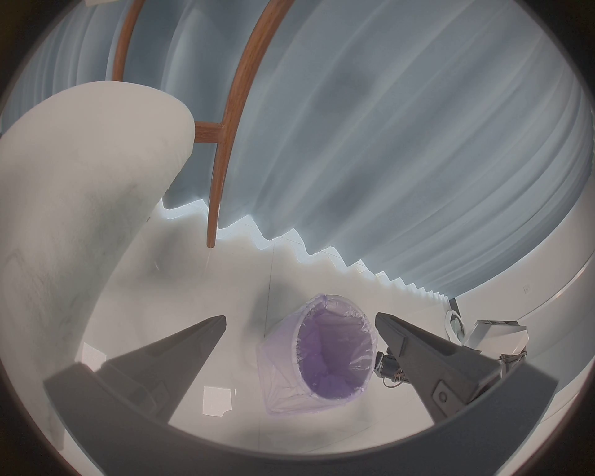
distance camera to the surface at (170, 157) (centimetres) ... 10
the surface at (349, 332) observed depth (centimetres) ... 34
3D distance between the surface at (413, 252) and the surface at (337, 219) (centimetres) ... 44
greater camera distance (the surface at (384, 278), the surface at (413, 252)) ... surface at (384, 278)
